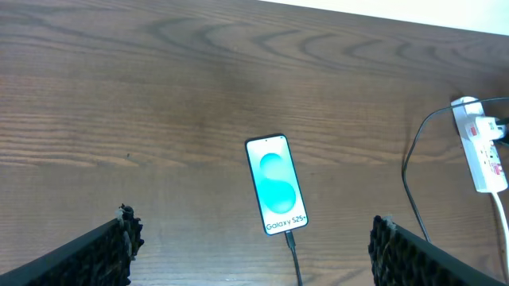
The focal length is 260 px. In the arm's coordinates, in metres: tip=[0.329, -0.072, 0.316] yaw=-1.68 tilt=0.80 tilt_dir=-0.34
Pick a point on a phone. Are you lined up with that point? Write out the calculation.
Phone: at (281, 206)
Spot straight below the gripper: (206, 229)
Offset right in the picture ≈ 0.118 m
Offset up in the picture ≈ 0.036 m
Picture right, in the arm's axes = (cos(yaw), sin(yaw)) = (cos(-1.68), sin(-1.68)) = (-0.109, -0.994)
Picture up, in the arm's axes = (-sin(yaw), cos(yaw)) = (0.994, -0.109)
Move = offset right × picture right + offset up × picture up = 0.118 × (-0.109, -0.994) + 0.036 × (0.994, -0.109) = (0.023, -0.121) m
Goal = tip + move = (0.329, -0.072) + (0.023, -0.121) = (0.352, -0.193) m
Length of the move = √(0.023² + (-0.121)²) = 0.123 m
Lined up (within 0.02 m)? 0.123 ≥ 0.02, so no
